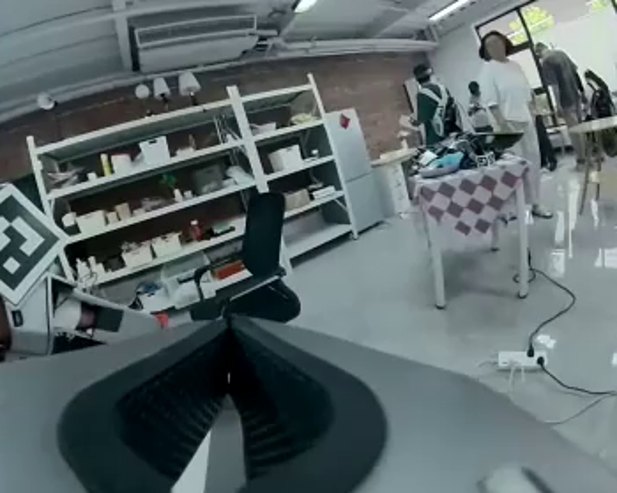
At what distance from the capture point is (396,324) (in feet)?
5.622

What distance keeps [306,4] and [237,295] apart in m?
2.585

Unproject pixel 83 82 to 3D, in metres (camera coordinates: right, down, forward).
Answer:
(-2.314, -1.693, 1.796)

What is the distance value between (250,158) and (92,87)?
192.8cm

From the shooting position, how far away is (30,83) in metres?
1.505

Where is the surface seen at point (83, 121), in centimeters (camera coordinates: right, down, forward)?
(-236.6, -128.7, 196.9)

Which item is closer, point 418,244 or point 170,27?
point 170,27

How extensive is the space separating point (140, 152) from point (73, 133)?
2.792 ft

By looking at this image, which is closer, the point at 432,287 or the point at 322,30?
the point at 432,287

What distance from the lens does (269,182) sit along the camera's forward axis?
309.6 cm

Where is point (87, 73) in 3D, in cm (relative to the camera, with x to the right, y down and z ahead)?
(-242.0, -190.8, 189.4)

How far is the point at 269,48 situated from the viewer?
8.679 ft

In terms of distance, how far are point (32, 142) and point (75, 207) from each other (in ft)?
2.825

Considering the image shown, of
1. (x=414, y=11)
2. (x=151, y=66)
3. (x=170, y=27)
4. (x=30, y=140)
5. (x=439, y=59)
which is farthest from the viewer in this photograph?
(x=439, y=59)

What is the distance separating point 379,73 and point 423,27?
1521 mm

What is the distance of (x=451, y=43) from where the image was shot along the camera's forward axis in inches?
162.39

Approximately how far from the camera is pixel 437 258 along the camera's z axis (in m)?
1.637

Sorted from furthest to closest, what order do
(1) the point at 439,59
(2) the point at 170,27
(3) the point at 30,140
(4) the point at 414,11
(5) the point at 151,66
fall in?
(1) the point at 439,59, (4) the point at 414,11, (5) the point at 151,66, (2) the point at 170,27, (3) the point at 30,140

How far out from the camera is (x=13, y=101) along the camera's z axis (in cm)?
142.0

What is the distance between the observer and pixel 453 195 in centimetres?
144.1

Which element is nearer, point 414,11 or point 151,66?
point 151,66

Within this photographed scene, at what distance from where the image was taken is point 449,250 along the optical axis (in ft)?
7.769

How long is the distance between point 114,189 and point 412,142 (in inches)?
175.00
